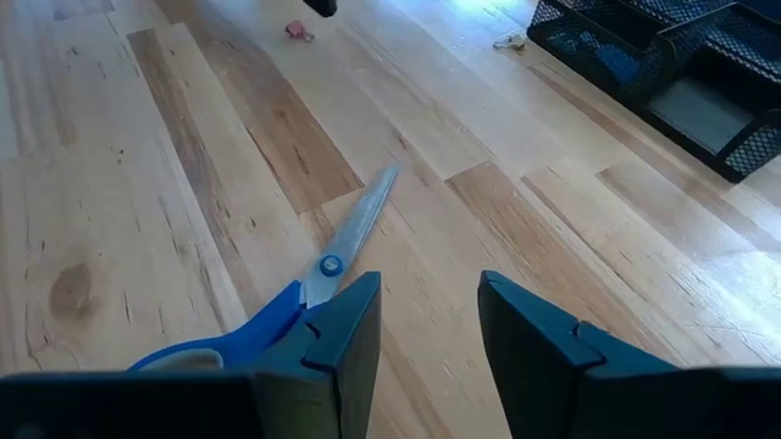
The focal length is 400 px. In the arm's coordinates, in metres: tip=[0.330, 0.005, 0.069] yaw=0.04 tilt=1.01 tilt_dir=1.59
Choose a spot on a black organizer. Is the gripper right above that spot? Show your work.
Black organizer: pixel (696, 46)
Going straight down, the gripper lands at: (414, 376)
Error right in the picture ≈ 0.232 m
Error up in the picture ≈ 0.255 m
Picture right, in the arm's axes = (cos(yaw), sin(yaw)) = (cos(0.04), sin(0.04)) = (0.999, 0.040)
Picture up, in the arm's axes = (-sin(yaw), cos(yaw)) = (-0.040, 0.999)
Move = error right × picture right + error up × picture up = 0.232 × (0.999, 0.040) + 0.255 × (-0.040, 0.999) = (0.222, 0.264) m
New position = tip + move = (0.330, 0.005) + (0.222, 0.264) = (0.552, 0.269) m
Length of the move = √(0.222² + 0.264²) = 0.345 m
Lined up (within 0.02 m)? 0.345 ≥ 0.02, so no
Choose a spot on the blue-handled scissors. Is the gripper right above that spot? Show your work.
Blue-handled scissors: pixel (228, 351)
Going straight down, the gripper lands at: (414, 376)
Error right in the picture ≈ -0.079 m
Error up in the picture ≈ 0.006 m
Picture right, in the arm's axes = (cos(yaw), sin(yaw)) = (cos(0.04), sin(0.04)) = (0.999, 0.040)
Picture up, in the arm's axes = (-sin(yaw), cos(yaw)) = (-0.040, 0.999)
Move = error right × picture right + error up × picture up = -0.079 × (0.999, 0.040) + 0.006 × (-0.040, 0.999) = (-0.079, 0.003) m
New position = tip + move = (0.330, 0.005) + (-0.079, 0.003) = (0.251, 0.008) m
Length of the move = √((-0.079)² + 0.003²) = 0.079 m
Lined up (within 0.02 m)? 0.079 ≥ 0.02, so no
